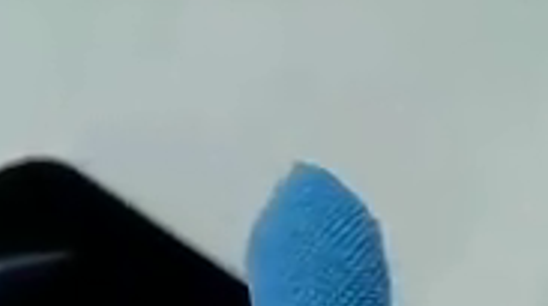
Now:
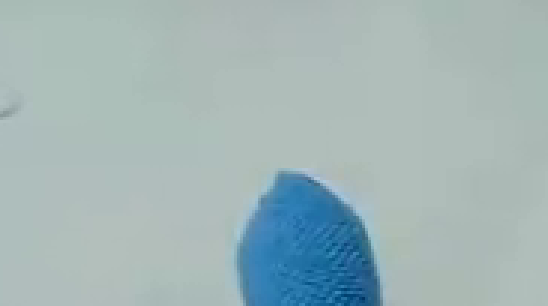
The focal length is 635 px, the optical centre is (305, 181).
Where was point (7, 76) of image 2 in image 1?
out of view
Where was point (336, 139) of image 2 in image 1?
[120, 44]
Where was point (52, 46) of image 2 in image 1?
out of view
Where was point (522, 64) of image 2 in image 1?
out of view
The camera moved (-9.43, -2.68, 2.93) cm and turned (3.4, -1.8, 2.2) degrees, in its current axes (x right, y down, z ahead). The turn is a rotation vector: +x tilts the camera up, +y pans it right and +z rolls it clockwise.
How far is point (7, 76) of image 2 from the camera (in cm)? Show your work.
Match in image 1: out of view, so can't triangulate
Depth ≈ 29.6 cm
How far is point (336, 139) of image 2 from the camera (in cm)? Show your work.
Match in image 1: (120, 44)
Lens distortion: too large to triangulate
Depth ≈ 26.6 cm
